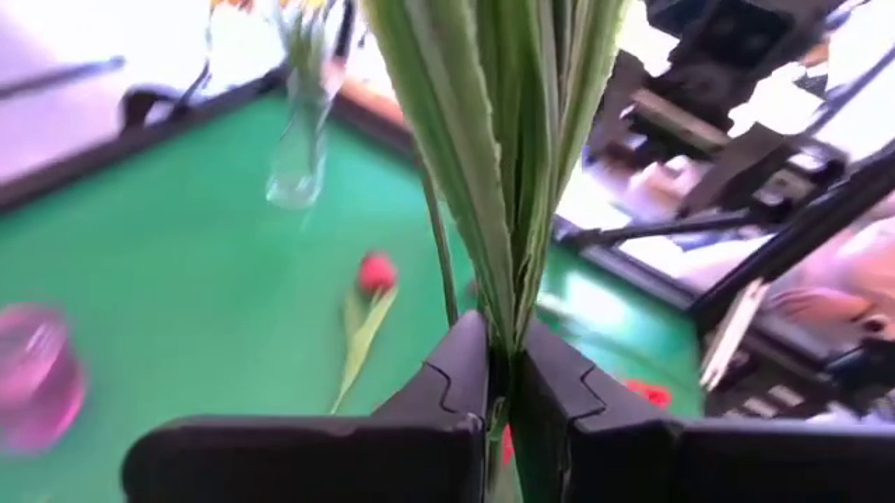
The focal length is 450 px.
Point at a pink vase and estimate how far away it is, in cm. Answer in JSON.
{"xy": [42, 375], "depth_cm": 25.6}
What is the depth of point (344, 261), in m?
0.49
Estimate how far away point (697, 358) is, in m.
0.61
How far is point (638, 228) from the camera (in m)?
0.62
